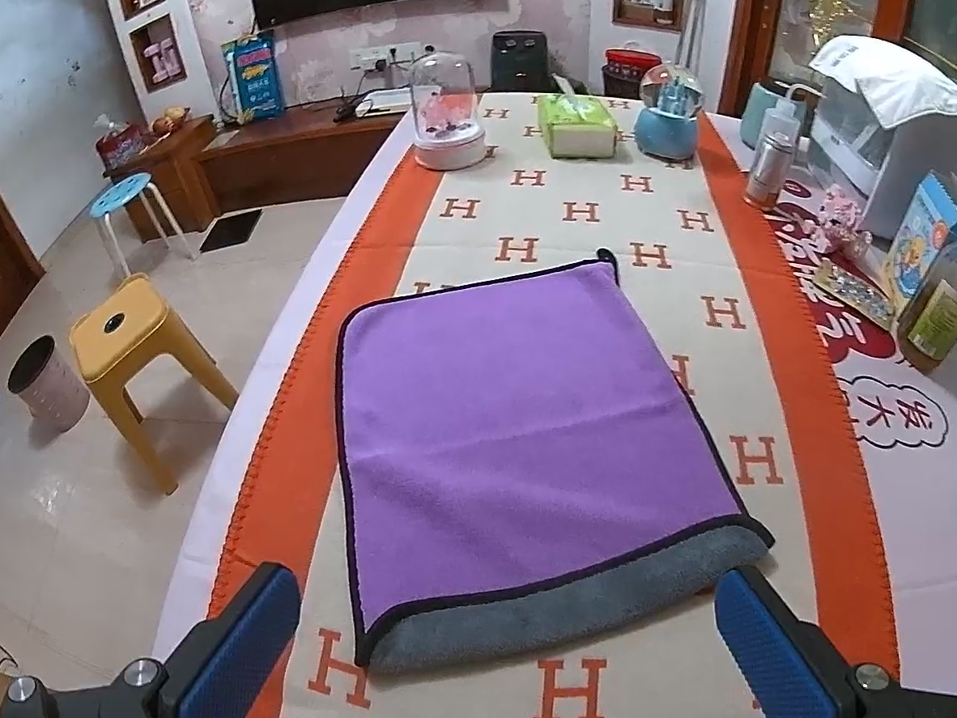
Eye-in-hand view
What's the purple towel's width?
a. 48.5 centimeters
b. 17.7 centimeters
c. 29.3 centimeters
d. 10.7 centimeters
c
Depth reading at the purple towel?
a. 38.7 centimeters
b. 93.2 centimeters
c. 60.1 centimeters
d. 25.0 centimeters
a
please estimate depth for the orange-and-cream H-patterned cloth
a. 61.3 centimeters
b. 28.2 centimeters
b
How far is the purple towel at (505, 436) to the orange-and-cream H-patterned cloth at (586, 697)?
a. 32.1 centimeters
b. 20.2 centimeters
b
